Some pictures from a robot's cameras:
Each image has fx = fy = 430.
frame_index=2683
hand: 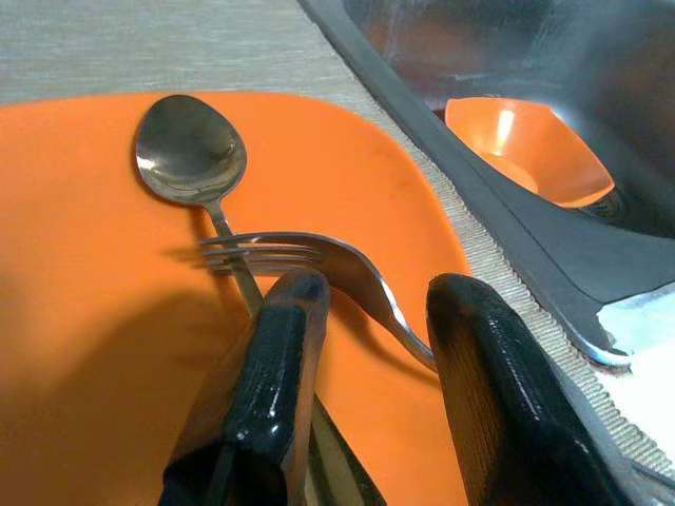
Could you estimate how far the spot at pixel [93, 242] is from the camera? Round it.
15 centimeters

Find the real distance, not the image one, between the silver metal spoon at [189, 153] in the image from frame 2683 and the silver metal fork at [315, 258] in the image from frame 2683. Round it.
7 centimeters

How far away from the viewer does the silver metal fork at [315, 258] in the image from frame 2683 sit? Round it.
15 centimeters

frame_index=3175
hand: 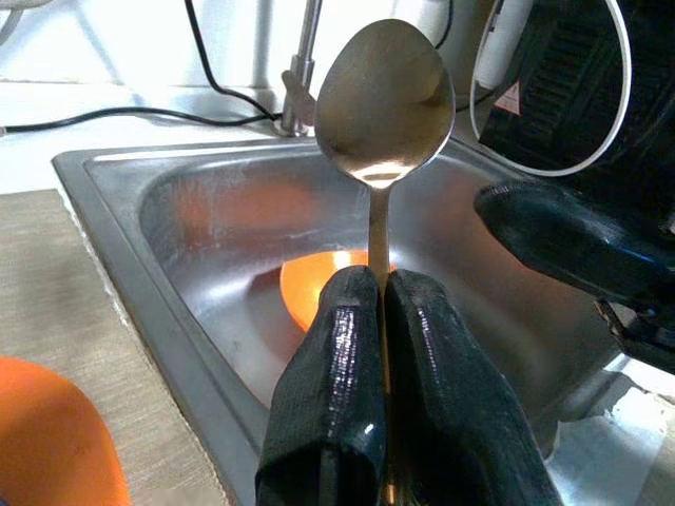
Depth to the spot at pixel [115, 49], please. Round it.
42 centimeters

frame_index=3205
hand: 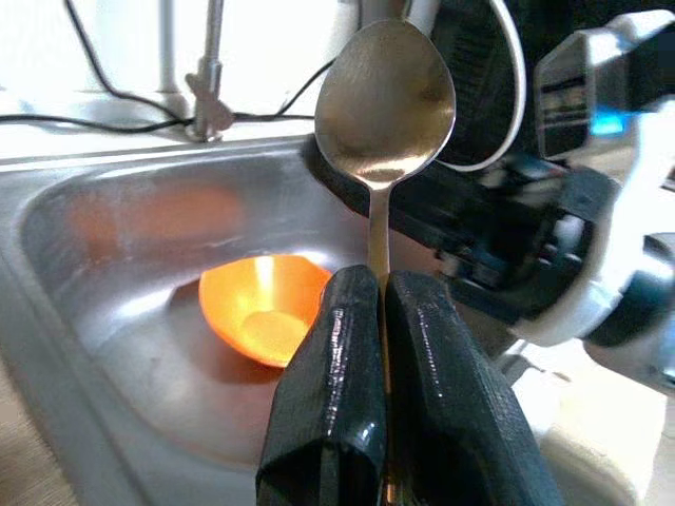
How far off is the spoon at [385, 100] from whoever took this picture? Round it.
14 centimeters

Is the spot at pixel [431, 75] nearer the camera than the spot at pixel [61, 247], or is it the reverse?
The spot at pixel [431, 75]

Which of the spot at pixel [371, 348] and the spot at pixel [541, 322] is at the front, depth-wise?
The spot at pixel [371, 348]

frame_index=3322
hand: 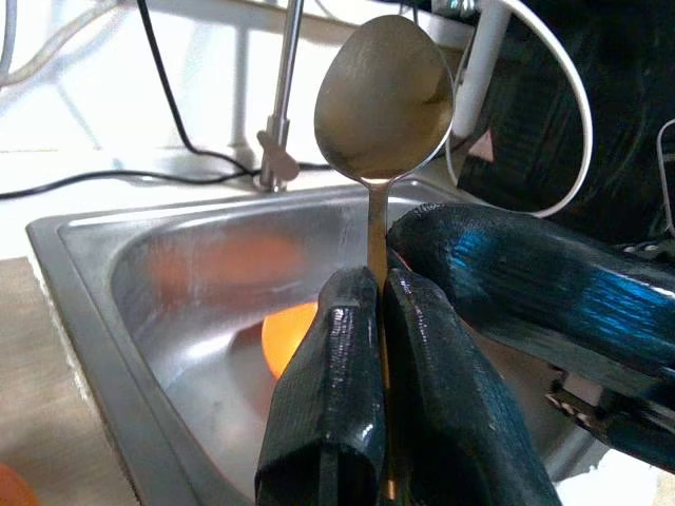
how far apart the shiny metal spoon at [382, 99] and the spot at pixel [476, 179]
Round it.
58 centimeters

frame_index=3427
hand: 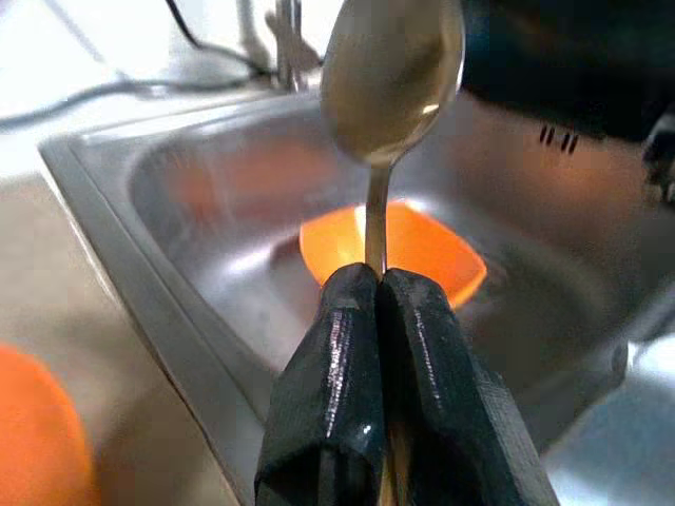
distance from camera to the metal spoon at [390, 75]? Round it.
13 centimeters

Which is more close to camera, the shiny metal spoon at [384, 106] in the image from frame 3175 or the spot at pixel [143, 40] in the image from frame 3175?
The shiny metal spoon at [384, 106] in the image from frame 3175

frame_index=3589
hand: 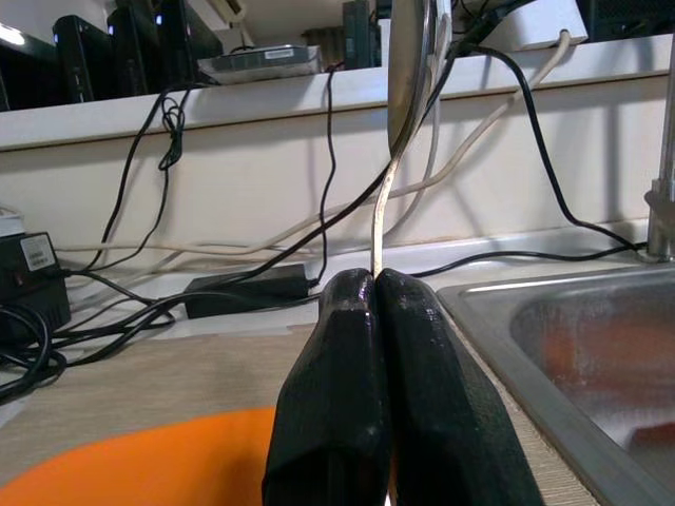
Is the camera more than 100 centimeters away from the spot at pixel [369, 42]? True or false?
False

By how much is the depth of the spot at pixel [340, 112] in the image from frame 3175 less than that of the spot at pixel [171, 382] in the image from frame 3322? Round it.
32 centimeters

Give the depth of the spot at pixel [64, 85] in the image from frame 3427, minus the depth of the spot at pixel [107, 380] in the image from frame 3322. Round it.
16 centimeters

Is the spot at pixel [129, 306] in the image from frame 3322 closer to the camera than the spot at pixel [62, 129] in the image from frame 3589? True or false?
True

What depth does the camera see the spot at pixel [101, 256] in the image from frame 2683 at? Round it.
14 centimeters

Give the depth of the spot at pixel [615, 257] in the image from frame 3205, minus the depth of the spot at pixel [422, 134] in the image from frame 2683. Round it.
-10 centimeters

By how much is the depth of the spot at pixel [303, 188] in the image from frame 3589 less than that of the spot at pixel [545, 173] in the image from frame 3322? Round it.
9 centimeters

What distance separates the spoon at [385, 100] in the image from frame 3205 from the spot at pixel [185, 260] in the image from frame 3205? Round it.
45 centimeters

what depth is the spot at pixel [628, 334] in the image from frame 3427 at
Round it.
22 centimeters

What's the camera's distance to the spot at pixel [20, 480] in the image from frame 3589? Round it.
22 centimeters

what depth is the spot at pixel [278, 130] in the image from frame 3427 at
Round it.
46 centimeters

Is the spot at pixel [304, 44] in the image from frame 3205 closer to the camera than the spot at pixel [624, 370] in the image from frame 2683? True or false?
False

